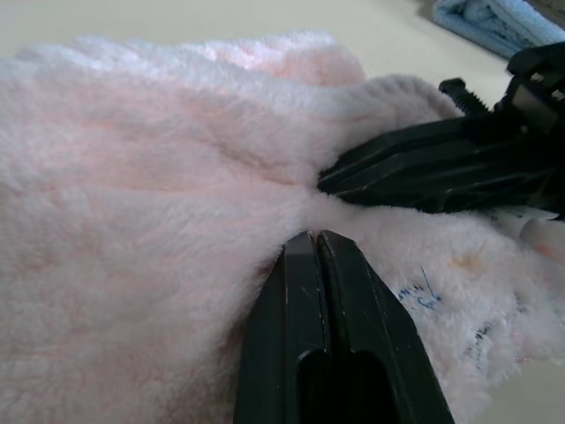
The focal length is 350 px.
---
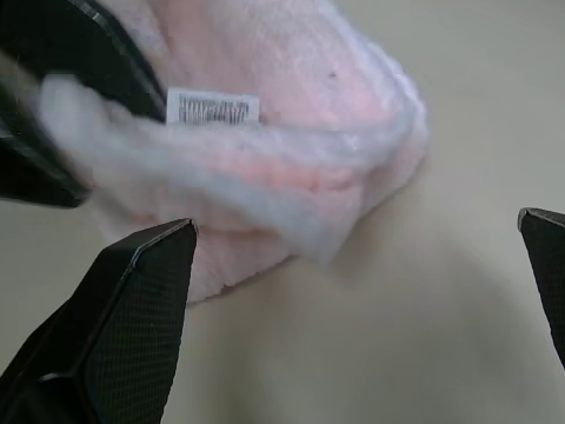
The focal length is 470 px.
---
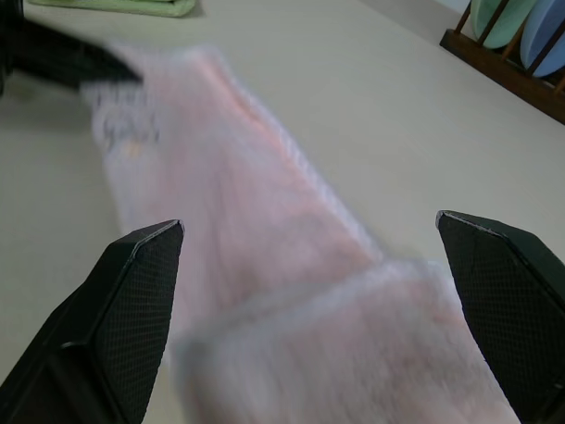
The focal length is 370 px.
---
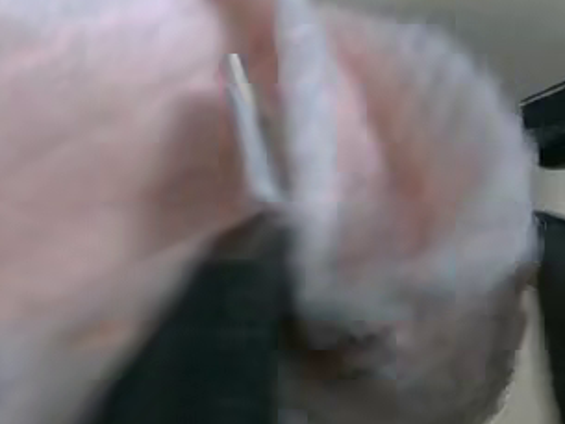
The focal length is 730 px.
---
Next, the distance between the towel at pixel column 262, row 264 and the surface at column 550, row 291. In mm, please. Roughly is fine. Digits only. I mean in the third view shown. 133
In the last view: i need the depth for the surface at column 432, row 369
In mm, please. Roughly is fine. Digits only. 86
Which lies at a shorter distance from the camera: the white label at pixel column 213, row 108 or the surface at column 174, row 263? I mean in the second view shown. surface at column 174, row 263
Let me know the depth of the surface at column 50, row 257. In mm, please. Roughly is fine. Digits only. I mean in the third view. 163
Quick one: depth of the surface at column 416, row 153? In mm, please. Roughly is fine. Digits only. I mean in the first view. 124
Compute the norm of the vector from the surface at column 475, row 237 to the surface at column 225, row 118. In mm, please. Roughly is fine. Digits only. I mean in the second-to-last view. 212
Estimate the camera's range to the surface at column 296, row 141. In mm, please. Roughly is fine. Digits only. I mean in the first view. 107
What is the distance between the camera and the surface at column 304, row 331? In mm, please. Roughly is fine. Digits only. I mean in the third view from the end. 140
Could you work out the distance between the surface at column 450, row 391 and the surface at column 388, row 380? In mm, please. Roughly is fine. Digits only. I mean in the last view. 8
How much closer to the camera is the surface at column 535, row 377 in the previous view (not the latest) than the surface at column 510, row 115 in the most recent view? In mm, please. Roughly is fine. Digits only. 40
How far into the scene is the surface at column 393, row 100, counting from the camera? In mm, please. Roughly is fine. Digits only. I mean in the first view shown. 127
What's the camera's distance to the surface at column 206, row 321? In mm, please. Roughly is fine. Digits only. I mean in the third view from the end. 138
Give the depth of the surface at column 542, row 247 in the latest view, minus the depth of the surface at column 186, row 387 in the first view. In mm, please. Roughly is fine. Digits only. 21
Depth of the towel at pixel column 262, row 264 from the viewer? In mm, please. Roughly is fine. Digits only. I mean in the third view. 184
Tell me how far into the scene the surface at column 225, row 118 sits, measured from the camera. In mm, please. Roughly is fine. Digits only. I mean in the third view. 265
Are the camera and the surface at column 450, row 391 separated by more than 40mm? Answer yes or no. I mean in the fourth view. yes
